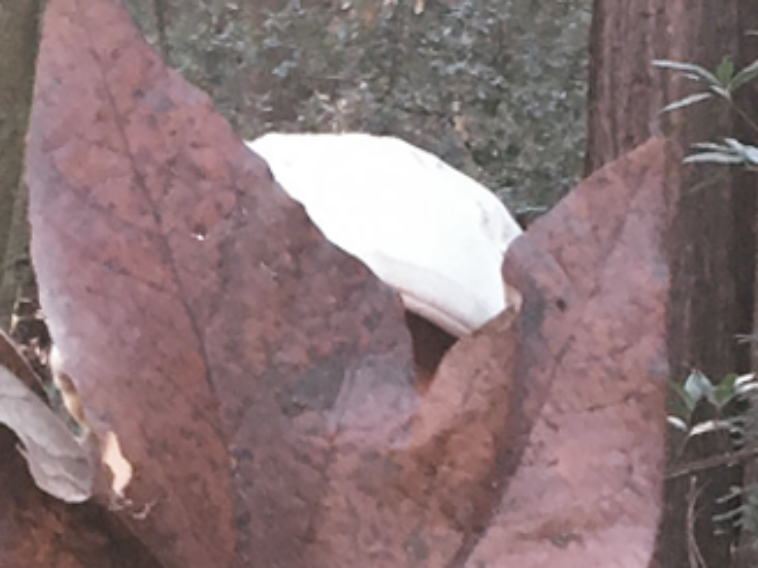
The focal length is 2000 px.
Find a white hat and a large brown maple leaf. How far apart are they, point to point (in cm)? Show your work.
White hat: at (403, 220), depth: about 66.7 cm
Large brown maple leaf: at (287, 513), depth: about 55.3 cm
Difference across the image: about 10.6 cm
Depth difference = 66.7 - 55.3 = 11.4 cm
Total distance = sqrt(difference across the image^2 + depth difference^2) = sqrt(10.6^2 + 11.4^2) = 15.6 cm
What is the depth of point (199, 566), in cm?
55.2
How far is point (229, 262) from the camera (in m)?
0.55
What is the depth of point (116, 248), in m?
0.54
